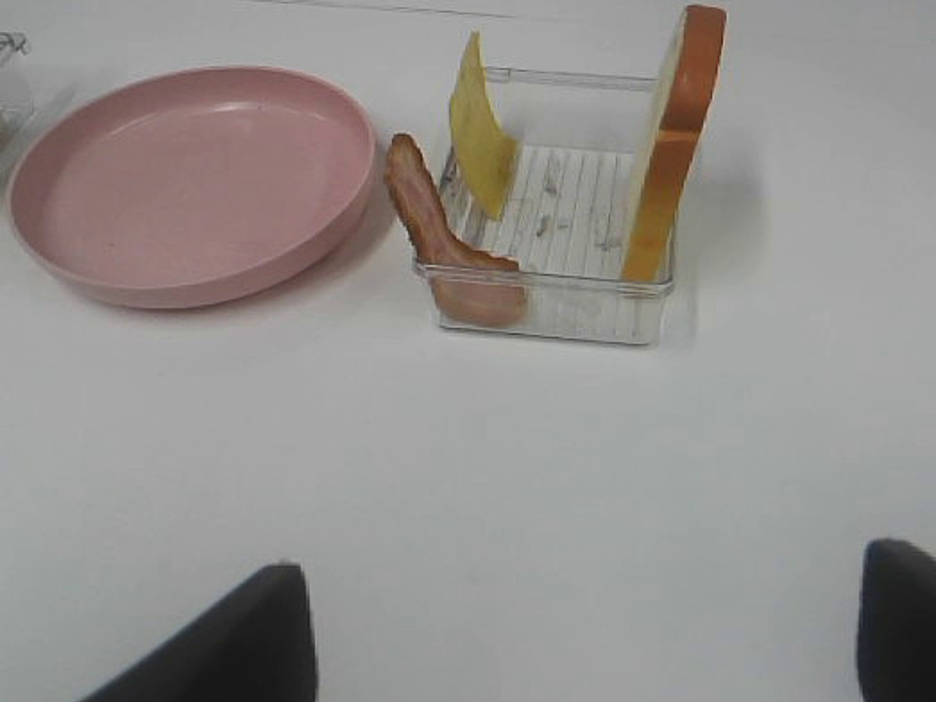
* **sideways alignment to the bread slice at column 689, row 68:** right by 6 cm
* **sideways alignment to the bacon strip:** left by 4 cm
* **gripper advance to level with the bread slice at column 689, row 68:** 32 cm
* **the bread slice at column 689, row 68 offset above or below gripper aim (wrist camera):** up by 6 cm
